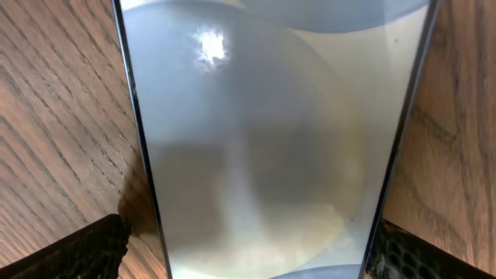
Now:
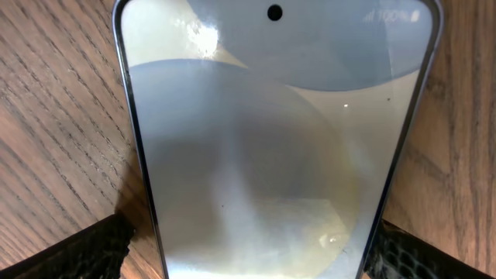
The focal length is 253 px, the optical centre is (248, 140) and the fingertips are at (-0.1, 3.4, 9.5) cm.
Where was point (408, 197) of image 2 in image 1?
[413, 162]
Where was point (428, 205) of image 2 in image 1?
[435, 171]
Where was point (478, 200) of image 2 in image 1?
[489, 166]
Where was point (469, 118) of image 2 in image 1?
[474, 70]
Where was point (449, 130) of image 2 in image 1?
[453, 84]
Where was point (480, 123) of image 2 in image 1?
[486, 76]
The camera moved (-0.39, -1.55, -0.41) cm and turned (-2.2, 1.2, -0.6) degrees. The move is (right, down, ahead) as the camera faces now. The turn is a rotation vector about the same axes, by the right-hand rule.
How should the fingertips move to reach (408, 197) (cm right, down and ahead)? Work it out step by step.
In image 1: (413, 162)
Lens distortion: small
Without the rotation = (413, 162) rotated by (2.2, -1.2, 0.6) degrees = (405, 154)
Shift in y = 154 - 197 = -43 px
Pixels from centre = 154 - 140 = 14 px
Depth = (focal length · move down - pixels from centre · move ahead) / shift = (253 · (-1.55) - 14 · (-0.41)) / (-43) = (-392.15 - (-5.74)) / (-43) = -386.41 / (-43) = 9.0 cm
Right of the camera = (x - centre x) · depth / focal length = (408 - 248) · 9.0 / 253 = 5.7 cm
Down from the camera = (y - centre y) · depth / focal length = (197 - 140) · 9.0 / 253 = 2.0 cm
From the fingertips = (right, down, depth) - fingertips = (5.7, 2.0, 9.0) - (-0.1, 3.4, 9.5) = (5.8, -1.4, -0.5) cm
Between the fingers? no
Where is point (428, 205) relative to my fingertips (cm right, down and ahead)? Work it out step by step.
In image 1: (435, 171)
Lens distortion: small
Without the rotation = (435, 171) rotated by (2.2, -1.2, 0.6) degrees = (426, 163)
Shift in y = 163 - 205 = -42 px
Pixels from centre = 163 - 140 = 23 px
Depth = (focal length · move down - pixels from centre · move ahead) / shift = (253 · (-1.55) - 23 · (-0.41)) / (-42) = (-392.15 - (-9.43)) / (-42) = -382.72 / (-42) = 9.1 cm
Right of the camera = (x - centre x) · depth / focal length = (428 - 248) · 9.1 / 253 = 6.5 cm
Down from the camera = (y - centre y) · depth / focal length = (205 - 140) · 9.1 / 253 = 2.3 cm
From the fingertips = (right, down, depth) - fingertips = (6.5, 2.3, 9.1) - (-0.1, 3.4, 9.5) = (6.6, -1.1, -0.4) cm
Between the fingers? no
